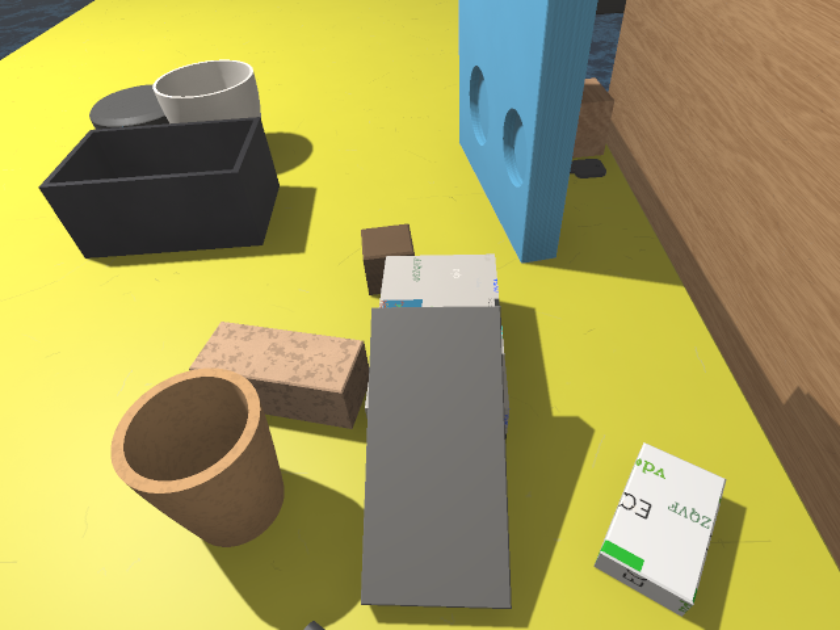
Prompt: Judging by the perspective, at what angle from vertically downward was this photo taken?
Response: 45 degrees

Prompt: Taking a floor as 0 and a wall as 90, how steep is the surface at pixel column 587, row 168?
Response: 2 degrees

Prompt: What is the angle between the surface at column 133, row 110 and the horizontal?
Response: 1 degree

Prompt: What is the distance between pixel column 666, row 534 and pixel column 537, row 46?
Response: 22.3 cm

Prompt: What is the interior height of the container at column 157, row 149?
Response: 5.3 cm

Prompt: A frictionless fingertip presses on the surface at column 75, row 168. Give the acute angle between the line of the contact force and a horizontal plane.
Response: 0 degrees

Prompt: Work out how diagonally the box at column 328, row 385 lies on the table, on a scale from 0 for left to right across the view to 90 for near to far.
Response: 13 degrees

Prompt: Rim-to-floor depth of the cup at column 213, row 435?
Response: 5.6 cm

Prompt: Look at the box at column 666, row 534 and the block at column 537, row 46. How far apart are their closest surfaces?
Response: 14.6 cm

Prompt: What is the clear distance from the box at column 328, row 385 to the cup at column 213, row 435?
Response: 2.1 cm

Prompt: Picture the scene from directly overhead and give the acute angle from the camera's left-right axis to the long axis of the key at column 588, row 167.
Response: 4 degrees

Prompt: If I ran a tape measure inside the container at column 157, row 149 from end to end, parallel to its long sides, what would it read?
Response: 11.9 cm

